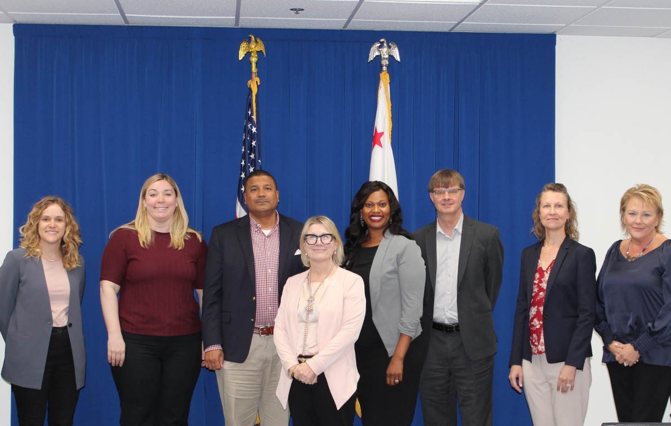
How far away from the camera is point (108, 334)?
3040mm

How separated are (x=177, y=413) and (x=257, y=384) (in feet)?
1.59

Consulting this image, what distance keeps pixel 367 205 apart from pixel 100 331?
218 cm

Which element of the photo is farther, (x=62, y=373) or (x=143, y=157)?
(x=143, y=157)

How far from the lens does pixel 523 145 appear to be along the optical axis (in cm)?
424

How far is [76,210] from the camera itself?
157 inches

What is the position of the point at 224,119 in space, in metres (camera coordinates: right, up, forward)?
(-0.81, 0.69, 4.10)

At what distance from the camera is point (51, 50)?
4.00 meters

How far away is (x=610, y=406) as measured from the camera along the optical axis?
14.3 ft

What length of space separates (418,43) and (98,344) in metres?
3.22

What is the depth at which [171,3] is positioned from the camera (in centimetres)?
355

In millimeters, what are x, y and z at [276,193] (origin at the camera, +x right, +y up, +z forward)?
(-344, 117, 3249)

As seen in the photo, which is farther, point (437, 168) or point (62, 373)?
point (437, 168)

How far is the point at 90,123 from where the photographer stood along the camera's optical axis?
158 inches

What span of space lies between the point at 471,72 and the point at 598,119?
3.68 feet

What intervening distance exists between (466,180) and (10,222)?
11.0 feet

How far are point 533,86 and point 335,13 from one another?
5.42 feet

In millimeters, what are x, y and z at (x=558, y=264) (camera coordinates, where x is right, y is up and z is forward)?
(1201, -277, 2953)

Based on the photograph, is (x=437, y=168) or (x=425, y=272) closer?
(x=425, y=272)

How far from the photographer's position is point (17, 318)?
3.10 meters

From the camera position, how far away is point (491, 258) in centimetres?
319
